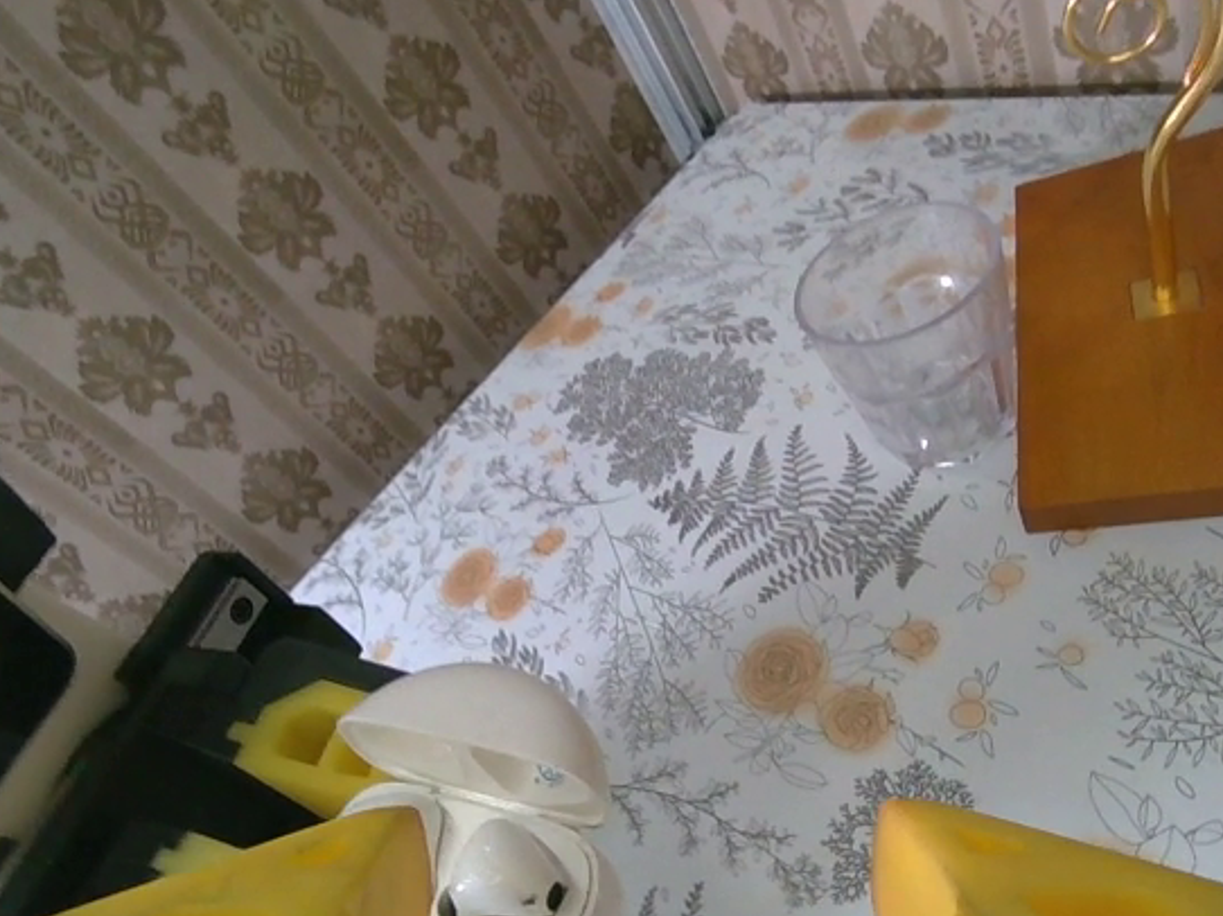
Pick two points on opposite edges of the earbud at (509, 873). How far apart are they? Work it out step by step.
Actual size ≈ 1.6 cm
Endpoints: (452, 873), (565, 873)
Size in pixels = 565 - 452 = 113 px
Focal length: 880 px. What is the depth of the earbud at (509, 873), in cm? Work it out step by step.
Distance from the camera = focal length * actual size / size in pixels = 880 * 1.6 / 113 = 12.5 cm
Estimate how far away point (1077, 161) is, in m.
0.477
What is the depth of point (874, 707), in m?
0.345
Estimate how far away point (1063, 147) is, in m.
0.488
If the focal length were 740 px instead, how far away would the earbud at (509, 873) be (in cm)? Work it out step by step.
Distance from the camera = focal length * actual size / size in pixels = 740 * 1.6 / 113 = 10.5 cm
